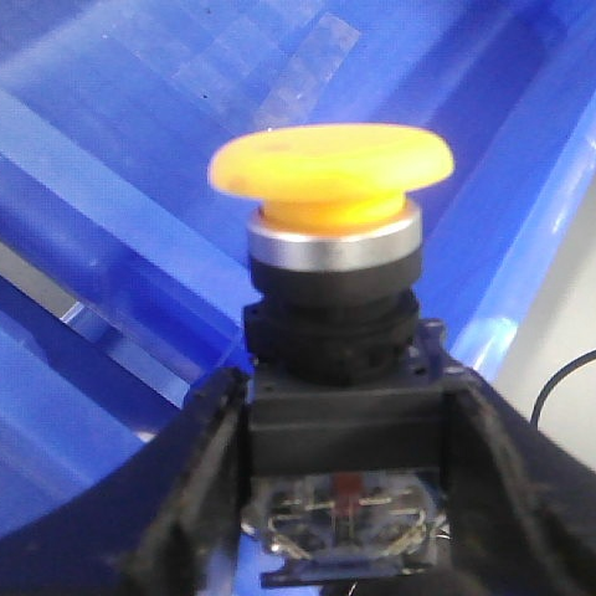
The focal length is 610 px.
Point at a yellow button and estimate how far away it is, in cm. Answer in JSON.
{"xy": [327, 179], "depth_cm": 8.9}
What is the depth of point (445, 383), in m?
0.10
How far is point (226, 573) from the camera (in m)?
0.10
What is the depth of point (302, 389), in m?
0.10
